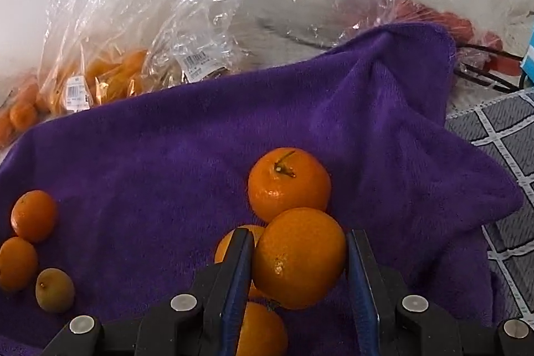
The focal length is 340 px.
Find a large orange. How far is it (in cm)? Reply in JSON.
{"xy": [298, 257], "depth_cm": 10.2}
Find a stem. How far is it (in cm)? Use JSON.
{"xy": [281, 169], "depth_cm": 16.3}
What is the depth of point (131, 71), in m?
0.304
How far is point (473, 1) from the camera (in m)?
0.274
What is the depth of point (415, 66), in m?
0.232
